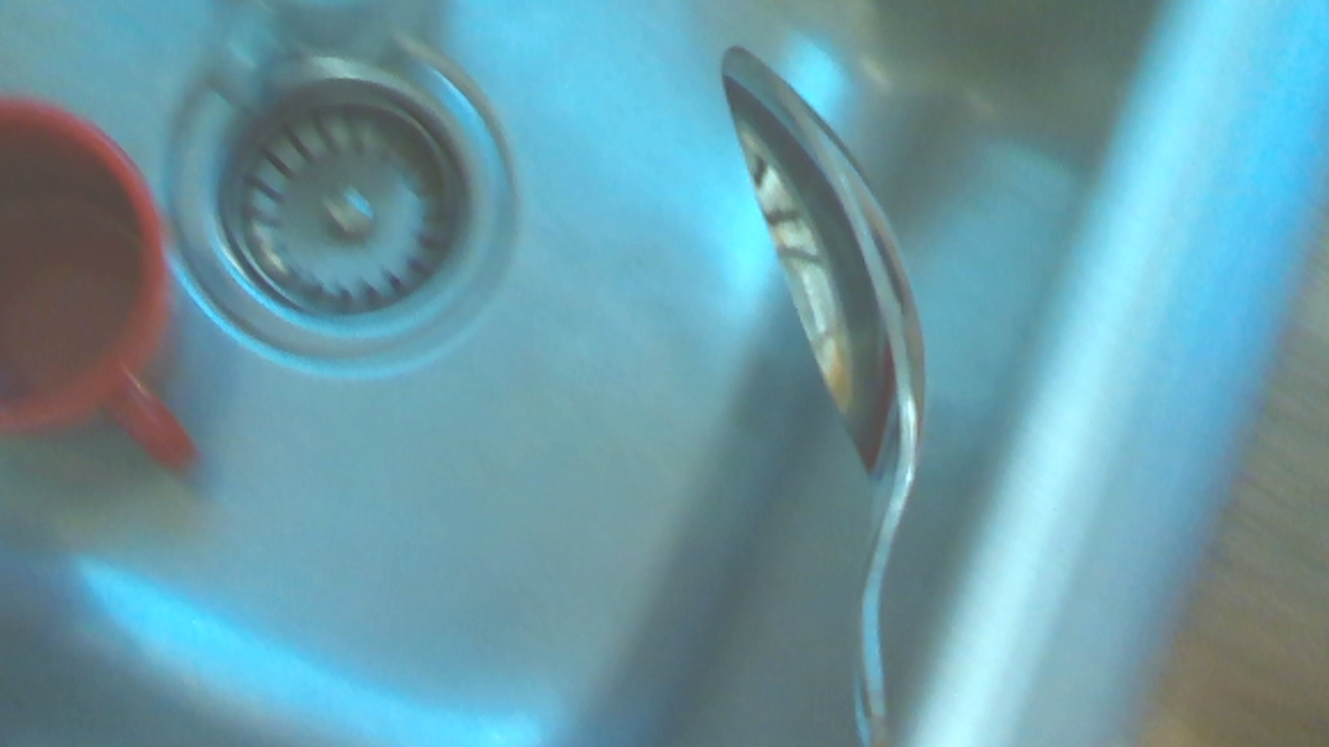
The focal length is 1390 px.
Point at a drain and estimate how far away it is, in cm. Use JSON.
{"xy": [346, 194], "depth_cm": 49.4}
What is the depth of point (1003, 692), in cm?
29.4
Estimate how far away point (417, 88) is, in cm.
49.2
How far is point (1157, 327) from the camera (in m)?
0.306
